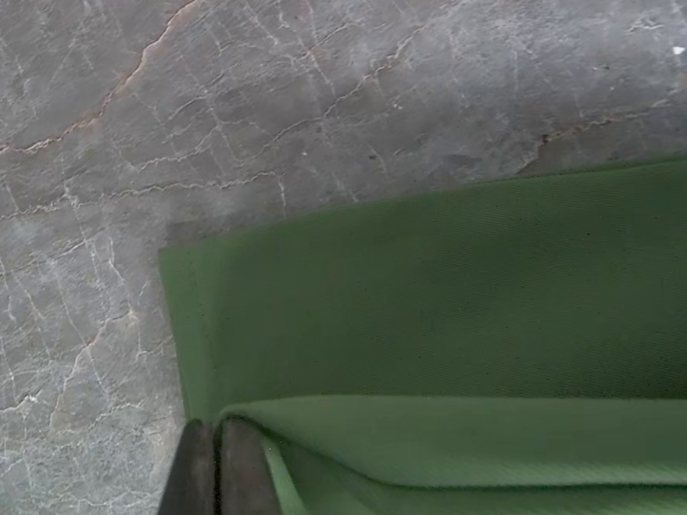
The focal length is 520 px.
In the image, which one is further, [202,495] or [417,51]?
[417,51]

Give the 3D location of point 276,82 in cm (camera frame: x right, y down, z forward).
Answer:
(-2.7, -6.6, 20.4)

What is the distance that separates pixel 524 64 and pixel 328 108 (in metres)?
0.07

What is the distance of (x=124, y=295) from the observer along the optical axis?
211mm

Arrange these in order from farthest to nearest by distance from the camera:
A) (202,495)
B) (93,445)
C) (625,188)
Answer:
1. (93,445)
2. (625,188)
3. (202,495)

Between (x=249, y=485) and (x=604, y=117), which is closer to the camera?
(x=249, y=485)

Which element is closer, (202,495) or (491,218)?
(202,495)

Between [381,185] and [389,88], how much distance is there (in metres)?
0.04

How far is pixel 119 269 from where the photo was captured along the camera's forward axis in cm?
21.1

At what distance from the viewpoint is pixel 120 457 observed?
214 millimetres

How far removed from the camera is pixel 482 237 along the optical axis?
0.20m

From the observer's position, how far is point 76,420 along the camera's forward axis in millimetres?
215

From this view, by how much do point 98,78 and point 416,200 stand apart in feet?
0.47

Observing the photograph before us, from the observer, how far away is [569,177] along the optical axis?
7.72 inches

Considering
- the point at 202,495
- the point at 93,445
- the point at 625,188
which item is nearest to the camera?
the point at 202,495

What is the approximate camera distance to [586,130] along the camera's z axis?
200mm

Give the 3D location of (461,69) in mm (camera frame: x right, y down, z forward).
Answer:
(42, -66, 201)

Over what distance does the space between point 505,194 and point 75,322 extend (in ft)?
0.57

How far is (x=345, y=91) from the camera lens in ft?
0.67

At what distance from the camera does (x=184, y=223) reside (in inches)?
8.22

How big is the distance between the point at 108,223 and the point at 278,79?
9.3 centimetres

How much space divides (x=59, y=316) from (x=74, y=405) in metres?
0.04

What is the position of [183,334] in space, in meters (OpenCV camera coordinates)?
(-0.064, 0.028, 0.207)
